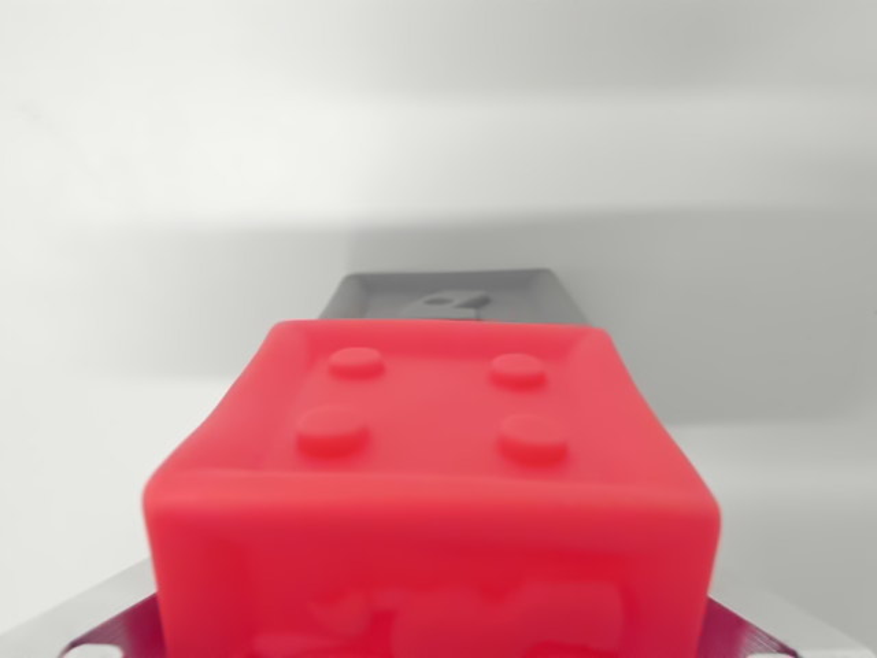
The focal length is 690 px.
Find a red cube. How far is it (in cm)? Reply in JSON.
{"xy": [403, 487], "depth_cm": 6.8}
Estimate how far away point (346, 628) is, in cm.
7.2
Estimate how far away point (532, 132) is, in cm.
17.0
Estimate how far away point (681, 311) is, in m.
0.182
